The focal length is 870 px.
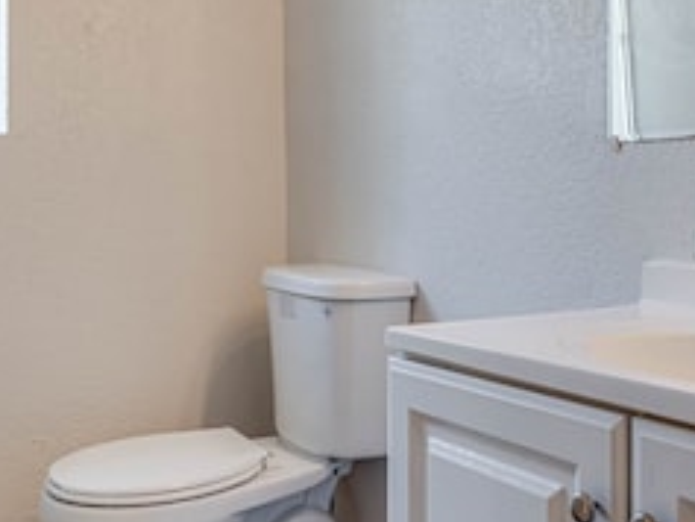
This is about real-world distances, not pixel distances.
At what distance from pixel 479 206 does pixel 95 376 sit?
1013 millimetres

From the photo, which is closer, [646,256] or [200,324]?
[646,256]

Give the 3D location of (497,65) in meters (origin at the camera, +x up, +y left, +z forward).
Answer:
(0.36, -0.28, 1.55)

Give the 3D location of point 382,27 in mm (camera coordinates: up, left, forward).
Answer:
(508, -83, 1862)

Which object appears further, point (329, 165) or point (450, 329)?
point (329, 165)

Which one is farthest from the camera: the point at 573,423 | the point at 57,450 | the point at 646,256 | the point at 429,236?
the point at 57,450

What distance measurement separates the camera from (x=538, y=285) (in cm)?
150

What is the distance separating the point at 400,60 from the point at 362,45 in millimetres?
167

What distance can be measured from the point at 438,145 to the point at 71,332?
95cm

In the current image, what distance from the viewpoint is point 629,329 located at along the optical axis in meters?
1.07

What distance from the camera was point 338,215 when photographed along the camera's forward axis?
206cm

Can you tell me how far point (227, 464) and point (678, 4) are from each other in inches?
45.5

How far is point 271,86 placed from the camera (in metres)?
2.25

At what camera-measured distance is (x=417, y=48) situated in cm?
175

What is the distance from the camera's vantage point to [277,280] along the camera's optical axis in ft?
6.29

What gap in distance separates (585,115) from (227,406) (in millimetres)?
1256

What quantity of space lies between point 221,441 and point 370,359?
0.36 metres

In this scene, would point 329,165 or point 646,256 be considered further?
point 329,165

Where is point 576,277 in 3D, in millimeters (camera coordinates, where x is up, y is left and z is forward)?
(-25, -386, 1422)

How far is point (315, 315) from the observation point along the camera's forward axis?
1.82 m

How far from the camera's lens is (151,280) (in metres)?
2.14

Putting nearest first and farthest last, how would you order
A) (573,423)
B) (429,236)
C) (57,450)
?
(573,423), (429,236), (57,450)

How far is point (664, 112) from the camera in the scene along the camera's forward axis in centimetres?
125
